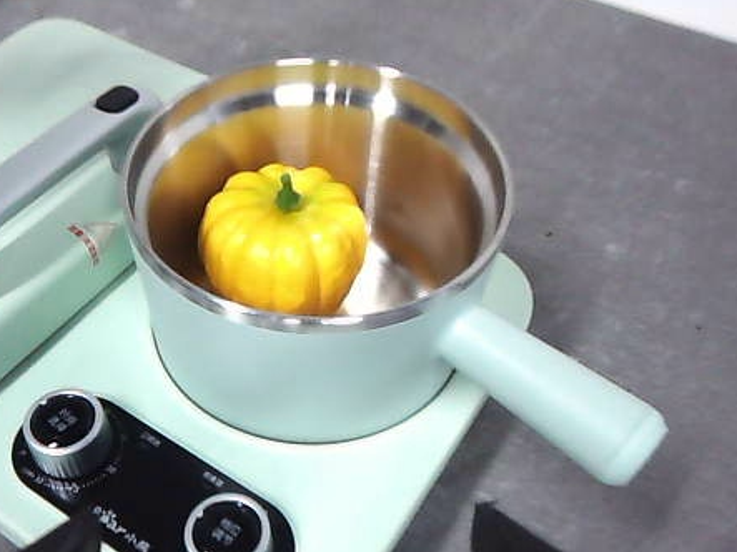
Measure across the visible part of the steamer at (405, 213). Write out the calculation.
Physical span ≈ 15.3 cm
Opposite edges: (376, 431), (423, 83)
Span in the image = √((423 − 376)² + (431 − 83)²) = 351 px
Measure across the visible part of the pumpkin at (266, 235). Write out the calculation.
Physical span ≈ 7.8 cm
Opposite edges: (200, 227), (367, 248)
Span in the image = √((367 − 200)² + (248 − 227)²) = 168 px
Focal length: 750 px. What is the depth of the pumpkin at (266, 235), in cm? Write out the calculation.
Distance = focal length × physical span ÷ span in the image = 750 × 7.8 ÷ 168 = 34.8 cm
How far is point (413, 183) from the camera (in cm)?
34.8
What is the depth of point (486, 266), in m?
0.28
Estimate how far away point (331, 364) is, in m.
0.28
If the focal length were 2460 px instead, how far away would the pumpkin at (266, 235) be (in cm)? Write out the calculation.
Distance = focal length × physical span ÷ span in the image = 2460 × 7.8 ÷ 168 = 114.2 cm
